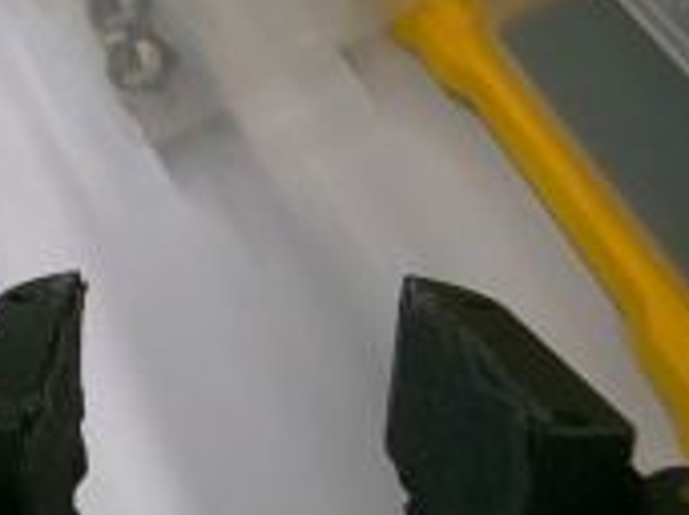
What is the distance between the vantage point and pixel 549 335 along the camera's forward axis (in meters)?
0.253

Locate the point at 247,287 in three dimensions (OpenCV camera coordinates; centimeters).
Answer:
(-2.8, 0.9, 25.2)

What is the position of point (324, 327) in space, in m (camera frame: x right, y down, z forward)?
(-0.007, 0.020, 0.249)

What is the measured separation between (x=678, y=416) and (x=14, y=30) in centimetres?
23.2

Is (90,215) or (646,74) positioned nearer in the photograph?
(646,74)

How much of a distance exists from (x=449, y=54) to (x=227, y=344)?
0.340 feet

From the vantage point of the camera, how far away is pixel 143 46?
209 millimetres

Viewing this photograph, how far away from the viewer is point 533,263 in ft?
0.860

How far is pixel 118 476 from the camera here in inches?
8.94

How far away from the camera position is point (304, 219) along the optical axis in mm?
263

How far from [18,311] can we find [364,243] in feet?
0.586

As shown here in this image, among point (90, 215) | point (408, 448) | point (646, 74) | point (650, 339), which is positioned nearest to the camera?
point (408, 448)

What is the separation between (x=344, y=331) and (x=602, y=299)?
70 millimetres

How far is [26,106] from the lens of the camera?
0.274 meters

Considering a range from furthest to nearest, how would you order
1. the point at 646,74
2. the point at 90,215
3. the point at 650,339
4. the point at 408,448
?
the point at 90,215 → the point at 650,339 → the point at 646,74 → the point at 408,448

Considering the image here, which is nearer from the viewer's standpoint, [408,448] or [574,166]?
[408,448]

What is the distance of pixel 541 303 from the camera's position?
257 millimetres

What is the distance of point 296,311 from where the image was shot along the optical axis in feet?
0.822

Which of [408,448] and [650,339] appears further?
[650,339]

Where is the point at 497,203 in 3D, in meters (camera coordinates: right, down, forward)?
(0.042, -0.016, 0.269)

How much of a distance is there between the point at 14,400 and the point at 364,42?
23.7 centimetres

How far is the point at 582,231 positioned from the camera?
0.249 metres

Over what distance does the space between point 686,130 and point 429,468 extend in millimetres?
141
